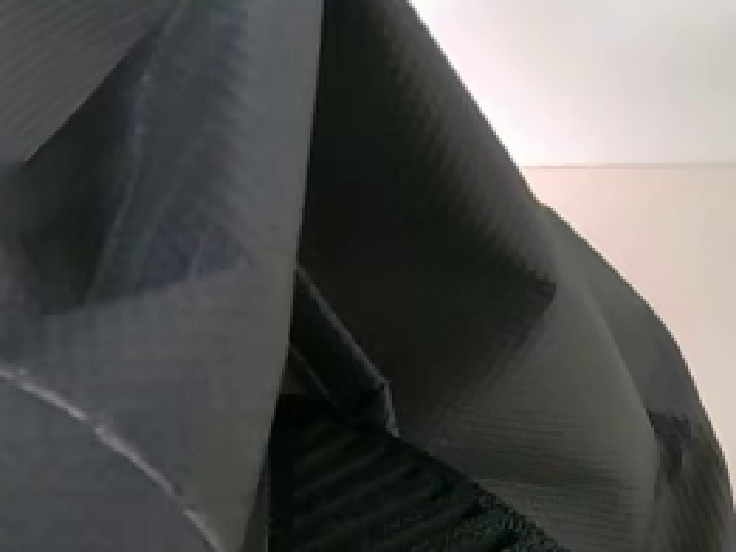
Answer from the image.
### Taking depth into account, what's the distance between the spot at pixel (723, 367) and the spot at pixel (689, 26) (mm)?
110 mm

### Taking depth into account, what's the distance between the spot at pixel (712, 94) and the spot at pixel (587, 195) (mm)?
74 mm

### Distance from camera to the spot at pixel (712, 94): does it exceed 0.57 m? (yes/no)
no

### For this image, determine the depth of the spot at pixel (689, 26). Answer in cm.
36.1 cm

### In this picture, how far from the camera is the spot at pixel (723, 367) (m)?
0.371 m

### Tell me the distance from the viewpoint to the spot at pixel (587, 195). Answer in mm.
447 mm

